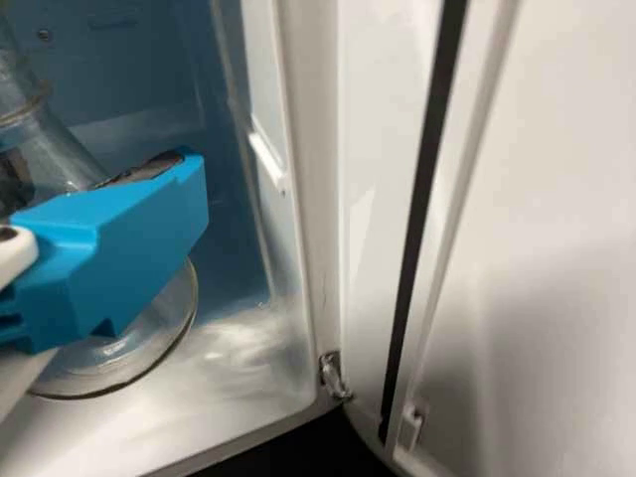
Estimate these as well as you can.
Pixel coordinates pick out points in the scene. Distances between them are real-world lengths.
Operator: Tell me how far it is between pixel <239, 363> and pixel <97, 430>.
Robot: ~8.0 cm
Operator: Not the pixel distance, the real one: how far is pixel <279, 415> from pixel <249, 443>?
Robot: Around 2.1 cm, point to point.
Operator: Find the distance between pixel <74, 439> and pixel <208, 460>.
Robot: roughly 7.2 cm
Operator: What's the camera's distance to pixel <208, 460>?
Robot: That's 22.6 cm.
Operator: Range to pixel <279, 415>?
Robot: Roughly 23.2 cm.
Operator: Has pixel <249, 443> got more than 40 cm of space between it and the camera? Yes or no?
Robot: No
